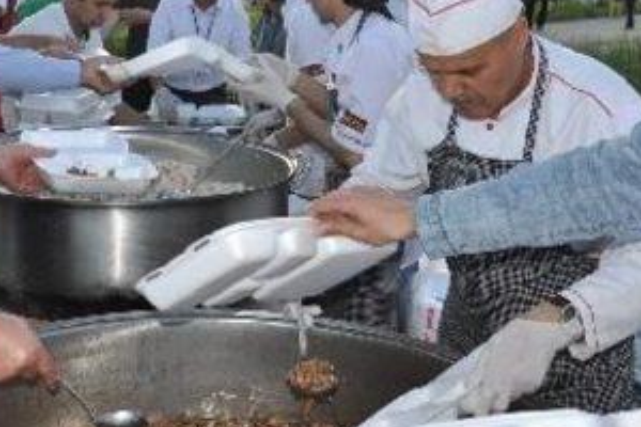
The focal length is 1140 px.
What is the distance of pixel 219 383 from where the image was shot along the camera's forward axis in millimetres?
2836

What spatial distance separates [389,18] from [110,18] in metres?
2.36

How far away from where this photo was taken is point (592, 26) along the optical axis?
78.4 ft

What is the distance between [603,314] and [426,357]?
437 millimetres

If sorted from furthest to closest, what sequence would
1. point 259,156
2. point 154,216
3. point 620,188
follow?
point 259,156, point 154,216, point 620,188

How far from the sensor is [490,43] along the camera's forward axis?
116 inches

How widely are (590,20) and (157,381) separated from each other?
24.3 m

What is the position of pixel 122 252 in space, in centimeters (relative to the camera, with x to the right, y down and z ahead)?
(-62, 12, 356)

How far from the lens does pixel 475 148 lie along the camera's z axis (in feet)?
10.4

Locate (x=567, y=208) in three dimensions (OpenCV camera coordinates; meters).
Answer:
(0.50, -0.01, 2.33)

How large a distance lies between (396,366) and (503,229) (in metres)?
0.43

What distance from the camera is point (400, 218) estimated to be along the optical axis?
104 inches

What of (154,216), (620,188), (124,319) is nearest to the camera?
(620,188)

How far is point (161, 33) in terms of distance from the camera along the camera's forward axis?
26.6 ft

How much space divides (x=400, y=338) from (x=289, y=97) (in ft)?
9.20

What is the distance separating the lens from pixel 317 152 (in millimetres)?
5438

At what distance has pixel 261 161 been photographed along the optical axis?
15.4 feet

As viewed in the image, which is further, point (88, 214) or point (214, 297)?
point (88, 214)

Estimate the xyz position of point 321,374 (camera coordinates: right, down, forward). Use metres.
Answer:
(0.00, 0.38, 2.69)

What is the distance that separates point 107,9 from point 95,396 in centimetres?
459

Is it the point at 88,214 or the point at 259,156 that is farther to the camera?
the point at 259,156

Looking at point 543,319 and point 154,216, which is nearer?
point 543,319

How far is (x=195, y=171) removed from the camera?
476cm
